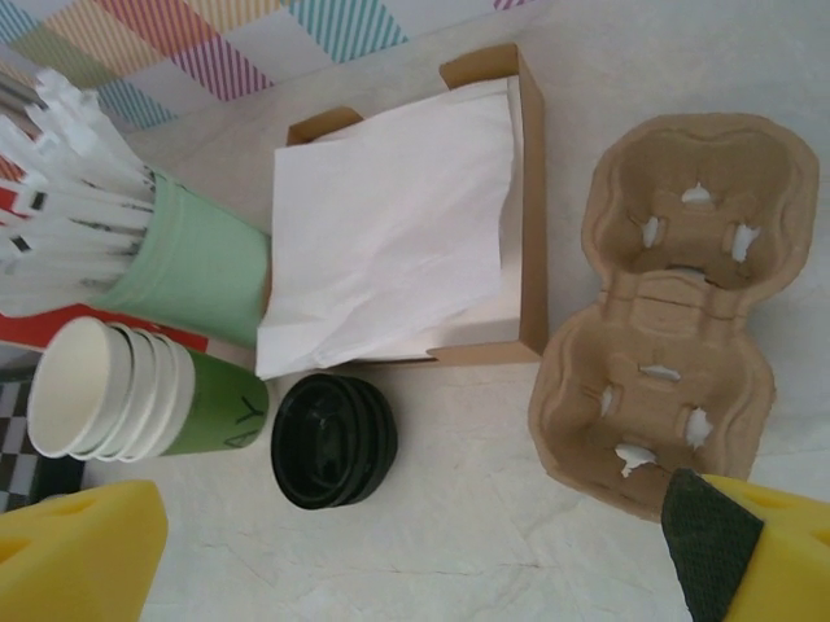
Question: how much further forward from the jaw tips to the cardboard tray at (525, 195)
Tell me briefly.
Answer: 24.8 cm or so.

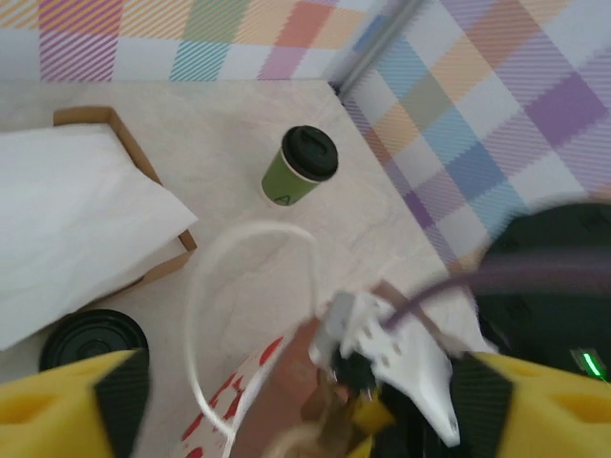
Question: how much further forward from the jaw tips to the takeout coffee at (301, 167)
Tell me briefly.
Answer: 41.3 cm or so.

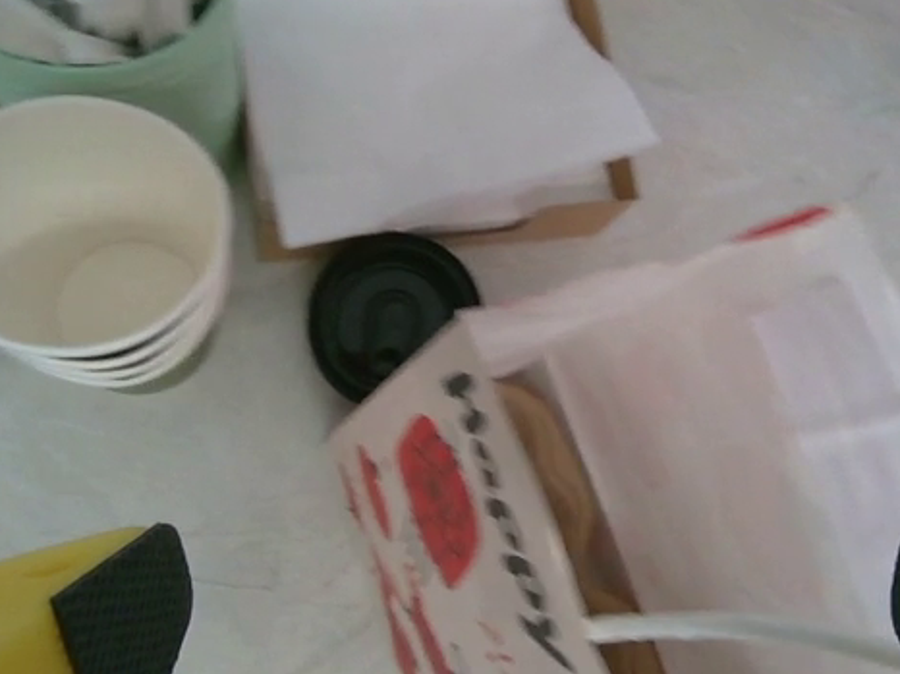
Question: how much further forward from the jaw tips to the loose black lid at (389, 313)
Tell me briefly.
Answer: 28.7 cm or so.

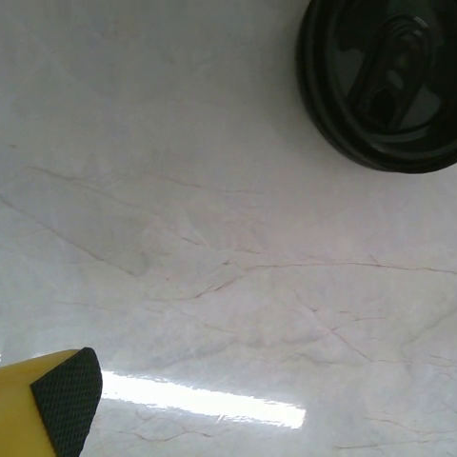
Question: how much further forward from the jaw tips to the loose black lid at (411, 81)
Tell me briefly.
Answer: 10.1 cm or so.

